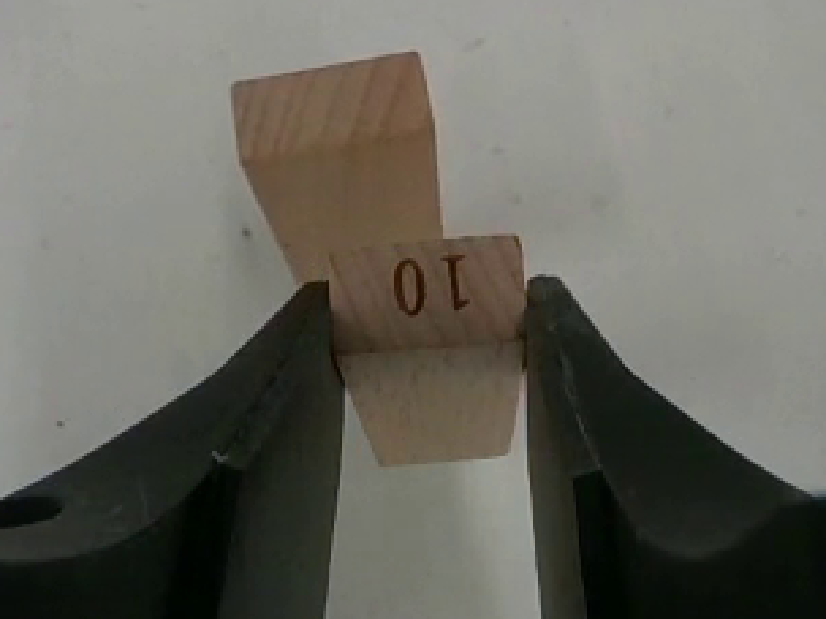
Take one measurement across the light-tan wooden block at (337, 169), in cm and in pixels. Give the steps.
True size ≈ 2.9 cm
Edge pixels: (250, 185), (435, 153)
Size in pixels = √((435 − 250)² + (185 − 153)²) = 188 px
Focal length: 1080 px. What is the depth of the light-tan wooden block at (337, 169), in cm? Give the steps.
Depth = focal length × true size ÷ size in pixels = 1080 × 2.9 ÷ 188 = 16.7 cm
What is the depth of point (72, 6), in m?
0.274
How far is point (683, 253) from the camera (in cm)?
24.5
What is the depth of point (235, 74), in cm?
26.5
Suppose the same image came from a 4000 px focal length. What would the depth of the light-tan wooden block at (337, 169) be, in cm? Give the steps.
Depth = focal length × true size ÷ size in pixels = 4000 × 2.9 ÷ 188 = 61.7 cm
